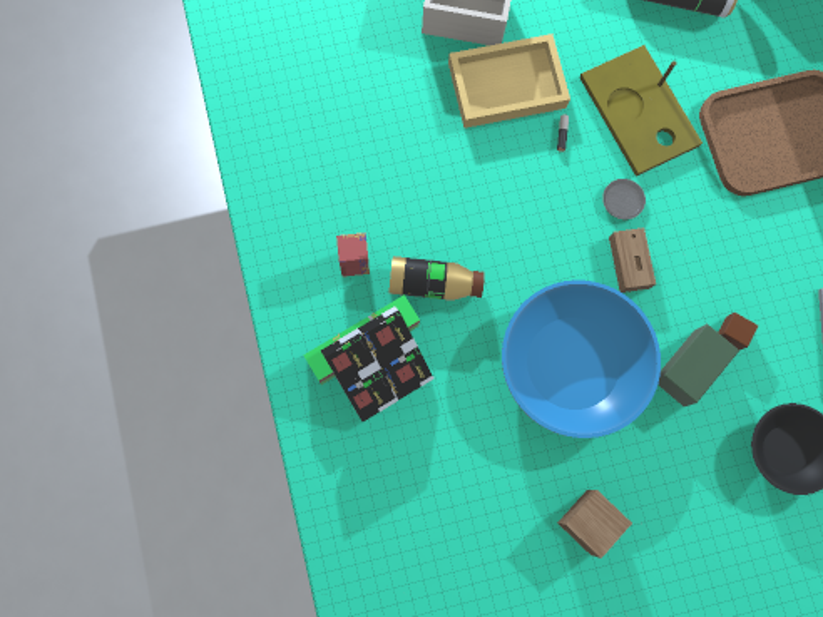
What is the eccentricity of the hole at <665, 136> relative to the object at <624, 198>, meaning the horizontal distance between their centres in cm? Around 9.5 cm.
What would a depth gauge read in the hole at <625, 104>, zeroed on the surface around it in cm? Around 0.4 cm.
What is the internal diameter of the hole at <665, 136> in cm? Around 2.4 cm.
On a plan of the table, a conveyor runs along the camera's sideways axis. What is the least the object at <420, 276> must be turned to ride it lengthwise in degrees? Around 6°.
